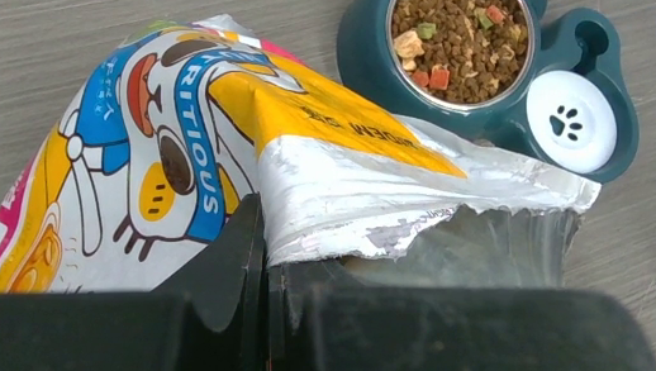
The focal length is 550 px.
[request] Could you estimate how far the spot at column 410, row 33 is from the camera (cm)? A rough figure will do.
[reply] Around 41 centimetres.
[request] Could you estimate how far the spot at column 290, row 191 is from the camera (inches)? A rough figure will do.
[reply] I'd say 5 inches.
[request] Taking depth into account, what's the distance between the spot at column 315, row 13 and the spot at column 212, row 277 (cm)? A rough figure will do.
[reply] The distance is about 41 centimetres.
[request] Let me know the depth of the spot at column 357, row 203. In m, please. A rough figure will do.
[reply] It's roughly 0.12 metres from the lens.
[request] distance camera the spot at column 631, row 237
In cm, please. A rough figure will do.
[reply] I'd estimate 50 centimetres.
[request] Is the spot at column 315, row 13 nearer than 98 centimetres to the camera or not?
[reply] Yes.
